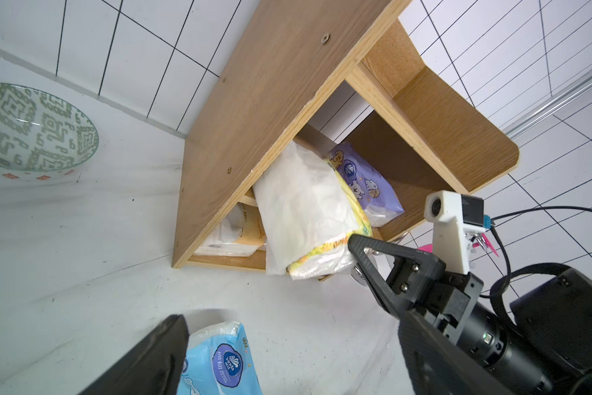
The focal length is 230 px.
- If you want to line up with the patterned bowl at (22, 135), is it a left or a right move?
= left
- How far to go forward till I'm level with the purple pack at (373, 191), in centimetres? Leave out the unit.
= 26.8
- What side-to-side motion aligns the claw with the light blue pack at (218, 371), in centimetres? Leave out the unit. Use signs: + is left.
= 7.6
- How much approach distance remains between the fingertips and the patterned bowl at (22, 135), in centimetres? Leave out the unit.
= 21.2
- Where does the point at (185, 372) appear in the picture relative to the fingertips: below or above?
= Below
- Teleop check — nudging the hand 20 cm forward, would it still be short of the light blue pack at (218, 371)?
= No
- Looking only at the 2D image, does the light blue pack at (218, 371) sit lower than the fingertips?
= Yes
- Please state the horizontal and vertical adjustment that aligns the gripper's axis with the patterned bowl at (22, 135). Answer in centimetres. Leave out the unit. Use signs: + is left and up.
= (31.8, 2.3)
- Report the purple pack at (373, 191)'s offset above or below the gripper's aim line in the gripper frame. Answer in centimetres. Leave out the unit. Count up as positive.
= -7.6
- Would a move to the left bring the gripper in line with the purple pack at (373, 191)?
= No
